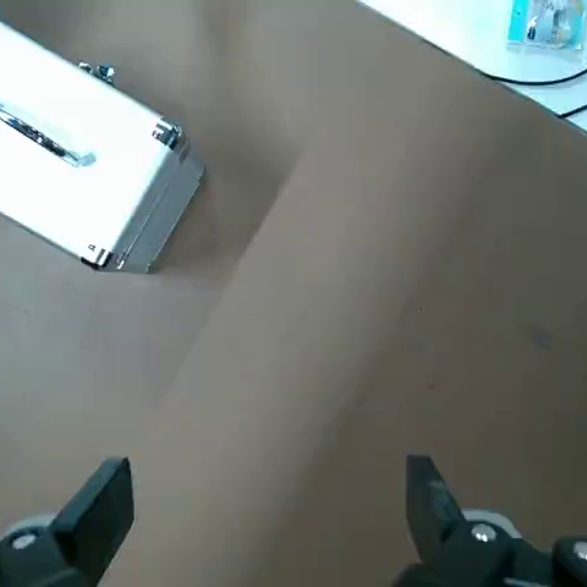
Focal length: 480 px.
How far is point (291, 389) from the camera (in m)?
0.606
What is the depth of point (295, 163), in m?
0.599
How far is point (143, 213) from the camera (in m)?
0.461
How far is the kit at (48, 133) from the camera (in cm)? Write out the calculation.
Physical span ≈ 15.9 cm
Endpoints: (3, 214), (87, 66)
Span in the image = √((87 - 3)² + (214 - 66)²) = 170 px
Depth = focal length · physical span / span in the image = 480 · 15.9 / 170 = 44.9 cm
